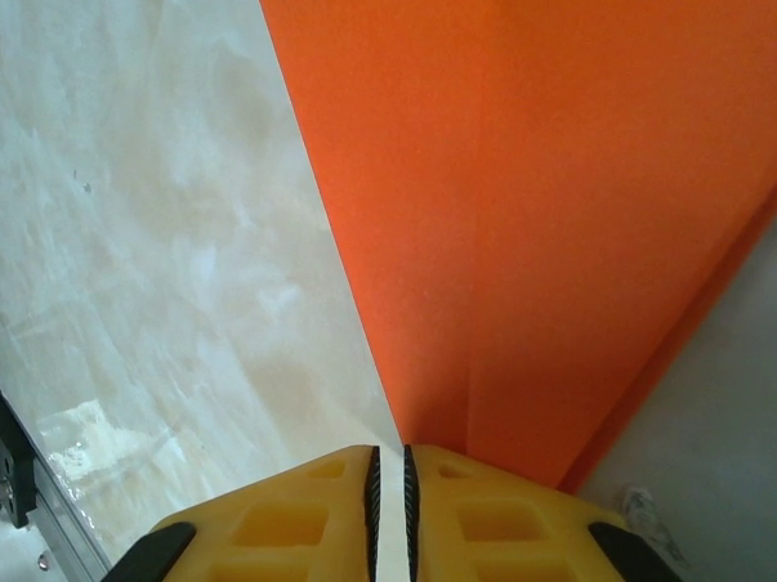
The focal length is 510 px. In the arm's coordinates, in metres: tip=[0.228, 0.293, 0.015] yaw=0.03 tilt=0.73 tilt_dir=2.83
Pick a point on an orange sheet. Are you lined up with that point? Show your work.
Orange sheet: pixel (554, 150)
Going straight down, the gripper lands at: (412, 456)
Error right in the image ≈ 0.026 m
Error up in the image ≈ 0.057 m
Image right, in the arm's axes = (cos(yaw), sin(yaw)) = (cos(0.03), sin(0.03)) = (1.000, 0.030)
Image up, in the arm's axes = (-sin(yaw), cos(yaw)) = (-0.030, 1.000)
Move = error right * image right + error up * image up = 0.026 * (1.000, 0.030) + 0.057 * (-0.030, 1.000) = (0.024, 0.058) m
Goal = tip + move = (0.228, 0.293) + (0.024, 0.058) = (0.252, 0.351) m
Length of the move = sqrt(0.024^2 + 0.058^2) = 0.063 m
Lined up (within 0.02 m)? 0.063 >= 0.02, so no
